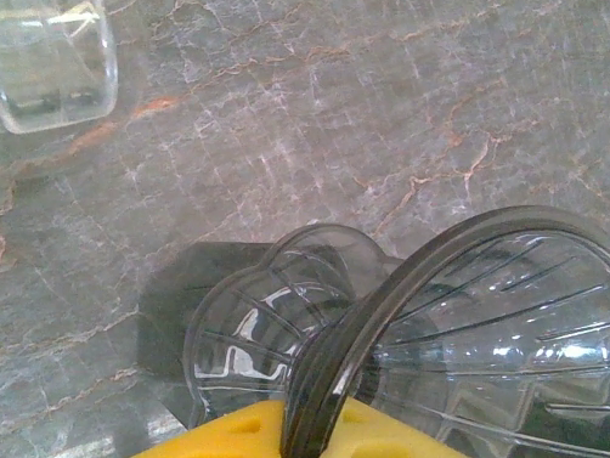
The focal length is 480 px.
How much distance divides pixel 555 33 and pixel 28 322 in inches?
16.22

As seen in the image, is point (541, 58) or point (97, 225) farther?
point (541, 58)

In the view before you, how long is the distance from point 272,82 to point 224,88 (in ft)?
0.094

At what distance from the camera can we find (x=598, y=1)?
1.346 feet

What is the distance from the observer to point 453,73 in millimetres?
325

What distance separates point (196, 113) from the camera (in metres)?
0.239

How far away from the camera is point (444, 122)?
1.048ft

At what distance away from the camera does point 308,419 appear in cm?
7.1

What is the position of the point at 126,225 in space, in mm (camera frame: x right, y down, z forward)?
(-83, -2, 221)

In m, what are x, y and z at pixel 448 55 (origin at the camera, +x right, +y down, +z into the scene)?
(0.096, -0.116, 0.324)

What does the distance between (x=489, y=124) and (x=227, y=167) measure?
19.8 cm

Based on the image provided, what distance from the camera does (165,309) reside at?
22.7 cm

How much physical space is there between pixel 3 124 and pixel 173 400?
0.475 feet

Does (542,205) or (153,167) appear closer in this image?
(153,167)

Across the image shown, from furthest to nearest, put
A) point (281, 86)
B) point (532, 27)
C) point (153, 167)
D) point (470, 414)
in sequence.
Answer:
point (532, 27), point (281, 86), point (153, 167), point (470, 414)

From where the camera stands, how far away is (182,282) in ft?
0.761

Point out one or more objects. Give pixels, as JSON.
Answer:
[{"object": "clear glass handle", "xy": [33, 49]}, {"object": "clear ribbed conical dripper", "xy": [497, 355]}]

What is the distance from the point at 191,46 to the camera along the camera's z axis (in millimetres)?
239
